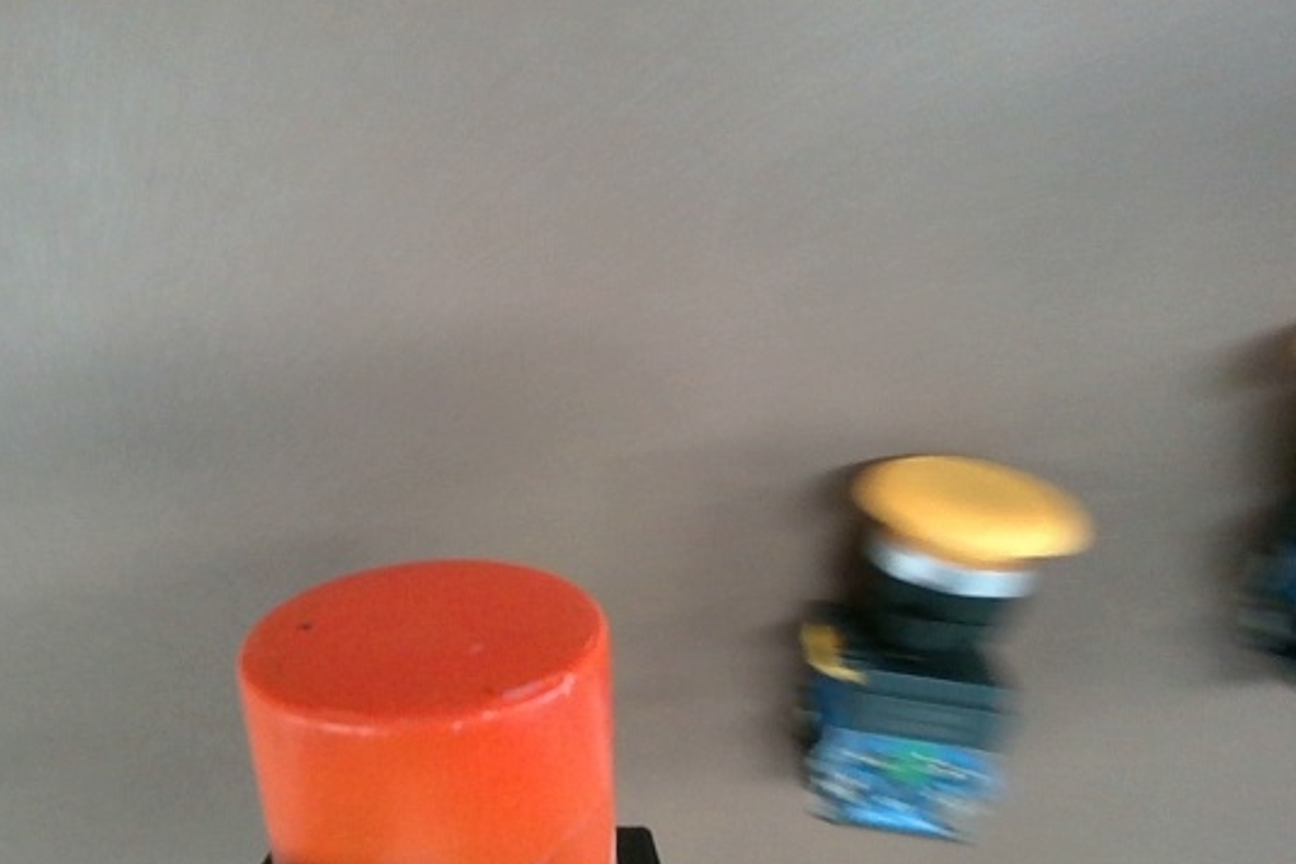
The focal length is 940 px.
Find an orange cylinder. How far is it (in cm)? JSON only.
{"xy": [425, 697], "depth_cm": 10.5}
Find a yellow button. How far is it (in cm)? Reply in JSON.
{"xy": [969, 510], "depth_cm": 17.8}
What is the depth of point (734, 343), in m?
0.195
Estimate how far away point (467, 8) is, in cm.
17.6
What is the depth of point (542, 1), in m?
0.174
